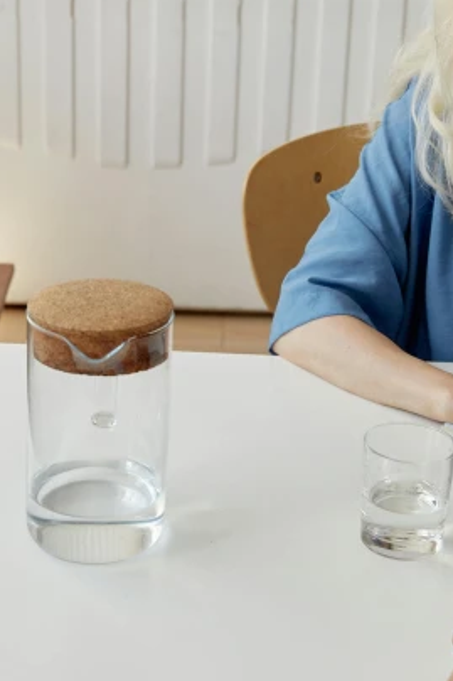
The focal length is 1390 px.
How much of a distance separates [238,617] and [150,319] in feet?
0.79

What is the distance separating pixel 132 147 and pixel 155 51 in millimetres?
233

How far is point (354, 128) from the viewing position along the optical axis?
197 centimetres

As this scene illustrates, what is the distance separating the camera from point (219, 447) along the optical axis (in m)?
1.32

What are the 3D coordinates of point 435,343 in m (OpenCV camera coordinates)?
(0.27, 0.00, 1.79)

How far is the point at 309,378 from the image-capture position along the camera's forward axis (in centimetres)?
148

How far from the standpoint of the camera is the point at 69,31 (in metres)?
3.10

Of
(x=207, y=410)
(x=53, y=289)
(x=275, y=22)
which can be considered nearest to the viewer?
(x=53, y=289)

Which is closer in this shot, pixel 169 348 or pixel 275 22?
pixel 169 348

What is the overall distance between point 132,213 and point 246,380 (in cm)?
186

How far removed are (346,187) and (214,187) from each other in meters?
1.53

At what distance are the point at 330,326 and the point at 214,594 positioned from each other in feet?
1.68

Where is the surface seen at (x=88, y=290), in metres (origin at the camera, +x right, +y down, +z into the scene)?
(-0.11, -0.04, 1.15)

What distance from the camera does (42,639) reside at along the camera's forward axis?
1.00m

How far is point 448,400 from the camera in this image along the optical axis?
1.39m

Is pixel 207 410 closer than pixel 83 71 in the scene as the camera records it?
Yes

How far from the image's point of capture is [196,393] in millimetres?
1424

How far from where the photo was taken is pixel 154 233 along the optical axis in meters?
3.31

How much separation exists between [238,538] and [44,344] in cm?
23

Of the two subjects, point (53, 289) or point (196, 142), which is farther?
point (196, 142)

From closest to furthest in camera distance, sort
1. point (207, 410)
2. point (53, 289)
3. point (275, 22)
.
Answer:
point (53, 289)
point (207, 410)
point (275, 22)

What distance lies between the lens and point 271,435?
1345mm

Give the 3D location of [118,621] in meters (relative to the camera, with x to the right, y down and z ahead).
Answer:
(-0.08, 0.20, 1.03)
